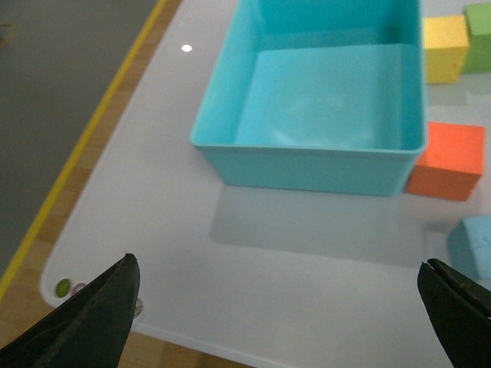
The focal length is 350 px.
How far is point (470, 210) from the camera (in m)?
0.38
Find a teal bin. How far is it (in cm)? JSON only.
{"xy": [313, 104], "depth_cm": 49.9}
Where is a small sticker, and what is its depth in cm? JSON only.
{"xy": [63, 286], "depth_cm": 45.3}
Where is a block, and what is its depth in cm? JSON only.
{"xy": [449, 168], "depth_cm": 34.1}
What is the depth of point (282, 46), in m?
0.57
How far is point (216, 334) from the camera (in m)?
0.38
